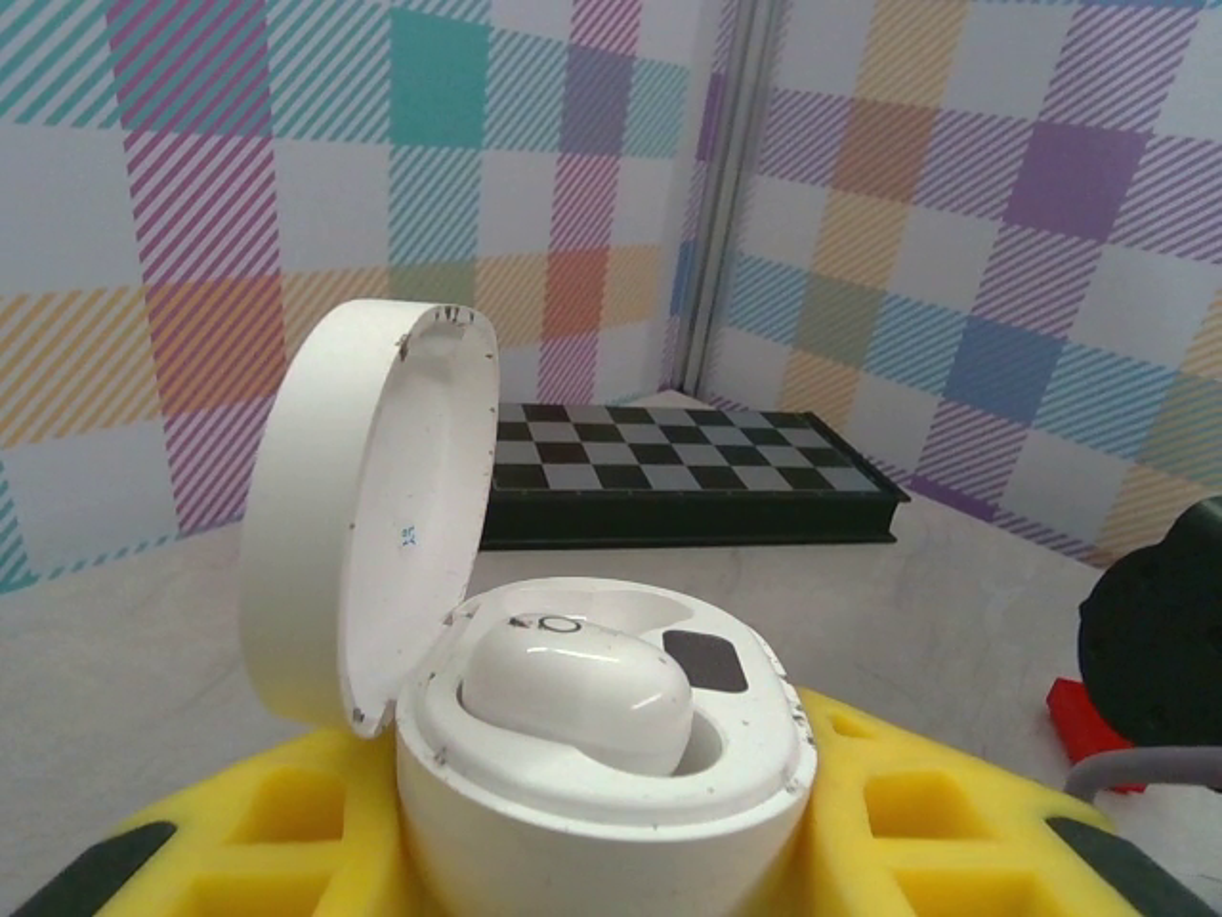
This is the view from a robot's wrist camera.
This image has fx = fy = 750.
(1) If you sort the small white earbud at [575, 682] and the lid by negative x ascending, which is at index 0, the small white earbud at [575, 682] or the lid?
Solution: The small white earbud
(2) Suppose the lid is to be moved into the small white earbud at [575, 682]'s column of the photo. Is the needed shift toward the left?
Solution: No
(3) Reading the photo row by row from the top, which of the lid or the small white earbud at [575, 682] would you reach first?
Solution: The lid
(4) Suppose a robot must pull the charging case at [316, 629], not push it, so it ends up further off-centre in the image. Which side of the charging case at [316, 629] should the gripper hold, left or right?
Solution: Left
